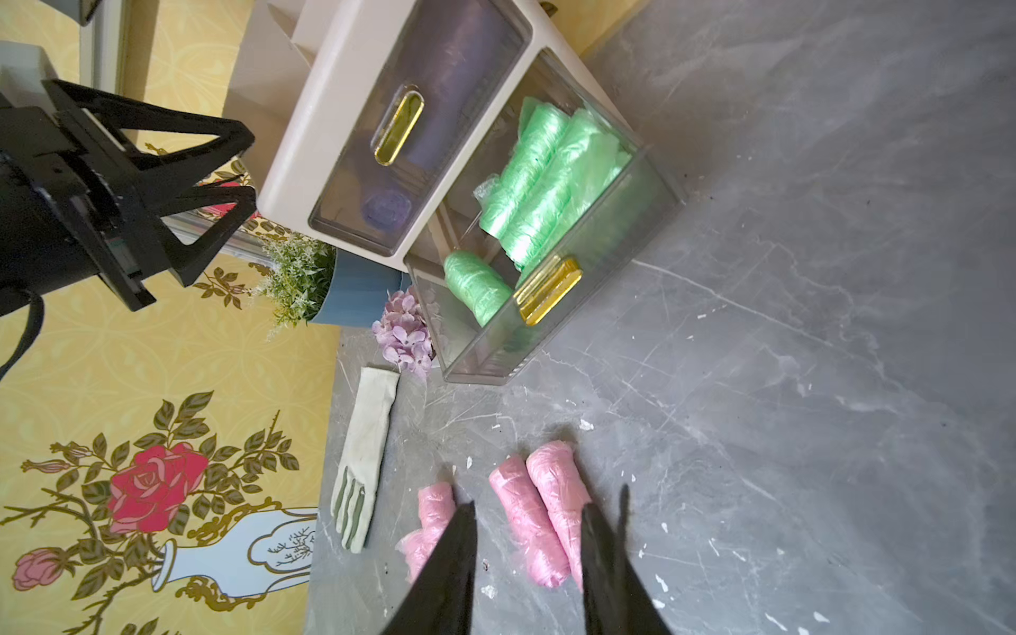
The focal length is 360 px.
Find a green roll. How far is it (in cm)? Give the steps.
Location: (474, 281)
Edges: (458, 298), (491, 268)
Size in pixels = √((491 − 458)² + (298 − 268)²) = 45 px
Actual size ≈ 3.6 cm
Distance = focal length × actual size ÷ size in pixels = 360 × 3.6 ÷ 45 = 28.8 cm
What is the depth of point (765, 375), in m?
0.24
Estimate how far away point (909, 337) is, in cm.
20.1
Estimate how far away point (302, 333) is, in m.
0.79
